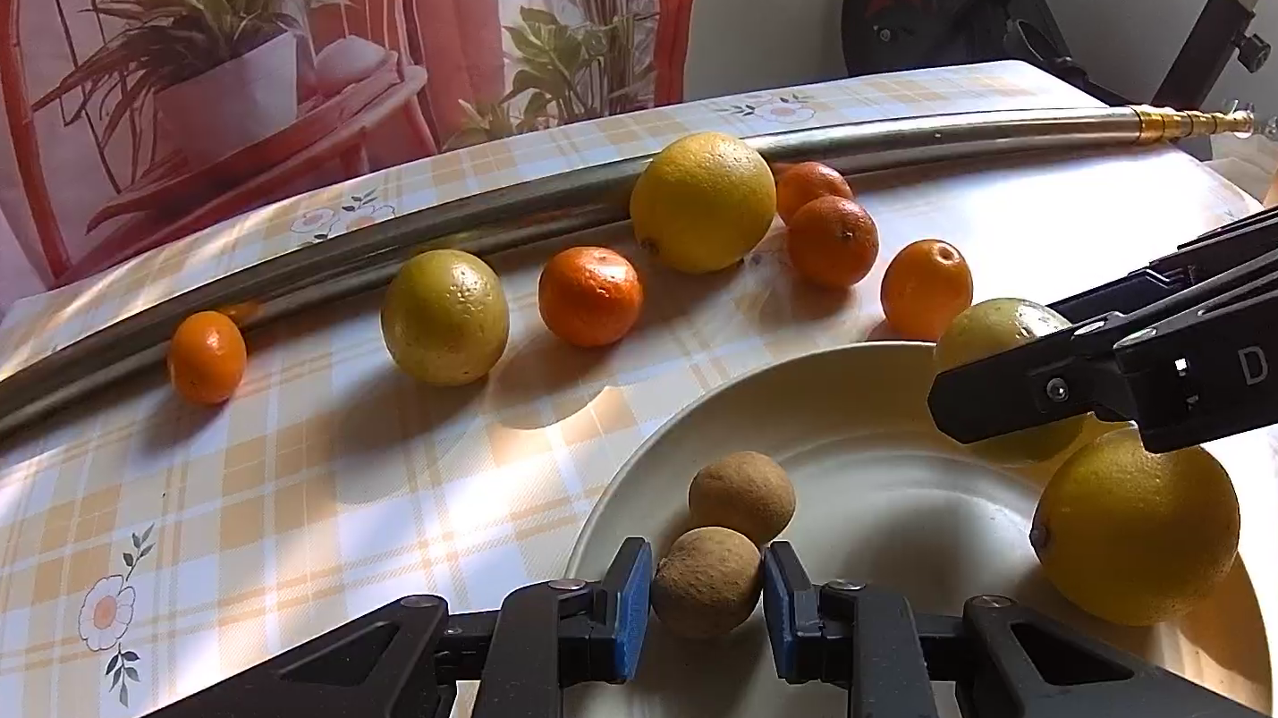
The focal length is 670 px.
For a time-of-flight sensor at the lens, would the large yellow citrus fruit at (703, 201) or the small brown fruit at (742, 492) return its echo later? Answer the small brown fruit at (742, 492) or the large yellow citrus fruit at (703, 201). -> the large yellow citrus fruit
If someone said the large yellow citrus fruit at (703, 201) is farther from the camera than the small brown fruit at (742, 492), would they be right or wrong? -> right
Which side of the white round plate at (896, 508) do I nudge, right or left, so it ends up farther from the middle of the image? -> left
